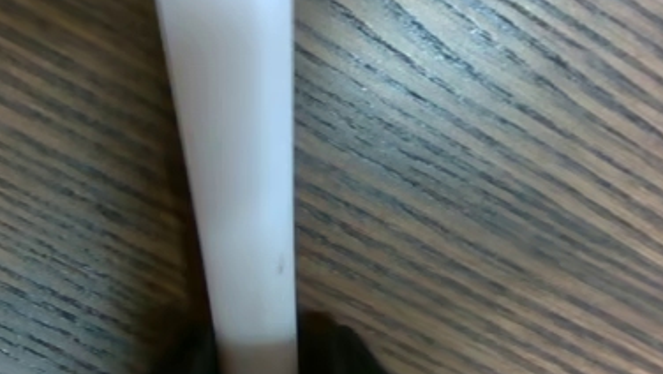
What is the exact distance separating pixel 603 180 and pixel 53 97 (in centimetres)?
9.1

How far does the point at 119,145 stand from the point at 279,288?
3.5 centimetres

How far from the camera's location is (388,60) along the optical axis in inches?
3.61

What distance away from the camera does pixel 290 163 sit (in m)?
0.092

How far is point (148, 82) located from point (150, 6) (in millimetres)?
12

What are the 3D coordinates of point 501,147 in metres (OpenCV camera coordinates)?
(0.028, -0.007, 0.097)

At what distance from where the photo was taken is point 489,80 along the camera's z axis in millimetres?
95

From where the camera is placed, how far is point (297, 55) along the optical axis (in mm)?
89

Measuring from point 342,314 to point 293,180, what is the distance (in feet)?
0.081

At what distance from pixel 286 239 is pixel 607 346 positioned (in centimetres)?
6.1

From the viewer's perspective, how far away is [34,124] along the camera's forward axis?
0.086m

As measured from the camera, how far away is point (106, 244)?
0.091 meters

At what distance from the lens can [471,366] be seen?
0.105 meters

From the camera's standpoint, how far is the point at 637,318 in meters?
0.108

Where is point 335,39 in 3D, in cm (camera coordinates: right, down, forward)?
(0.1, -2.3, 9.0)

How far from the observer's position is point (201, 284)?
9.5cm

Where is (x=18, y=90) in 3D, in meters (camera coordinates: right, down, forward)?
(-0.049, -0.015, 0.084)

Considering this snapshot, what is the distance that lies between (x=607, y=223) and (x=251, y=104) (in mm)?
64
